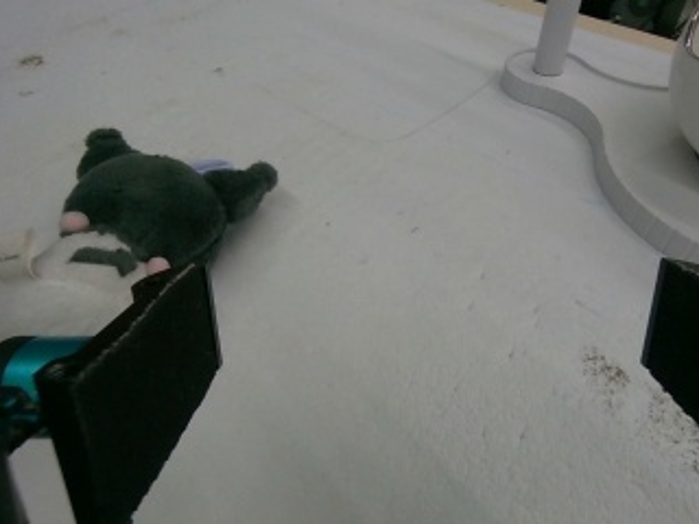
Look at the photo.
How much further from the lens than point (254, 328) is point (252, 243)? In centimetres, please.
3
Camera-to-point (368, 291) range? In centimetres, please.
21
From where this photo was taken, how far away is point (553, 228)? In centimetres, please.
23
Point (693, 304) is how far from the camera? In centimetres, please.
8
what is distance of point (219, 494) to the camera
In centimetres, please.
16
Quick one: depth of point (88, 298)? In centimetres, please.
16
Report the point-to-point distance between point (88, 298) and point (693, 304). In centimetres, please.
16
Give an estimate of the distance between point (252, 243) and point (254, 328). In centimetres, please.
5
